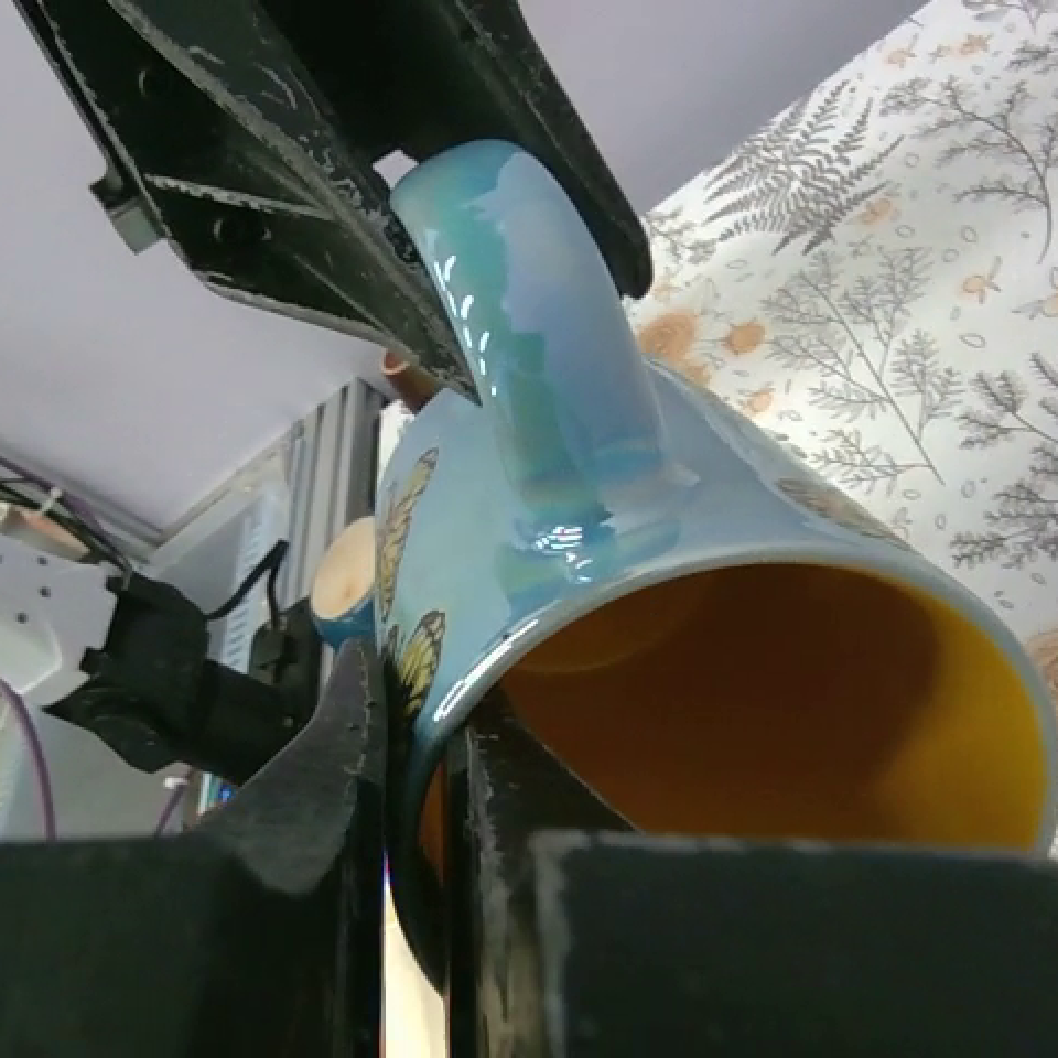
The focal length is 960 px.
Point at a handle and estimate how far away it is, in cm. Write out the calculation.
Location: (481, 203)
Edge pixels: (469, 363), (619, 299)
Apparent span = √((619 − 469)² + (363 − 299)²) = 163 px
Real span ≈ 1.9 cm
Distance = focal length × real span / apparent span = 960 × 1.9 / 163 = 11.2 cm
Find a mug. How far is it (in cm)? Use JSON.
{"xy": [638, 578], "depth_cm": 10.1}
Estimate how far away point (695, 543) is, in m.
0.10
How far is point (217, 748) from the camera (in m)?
0.55
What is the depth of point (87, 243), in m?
0.68
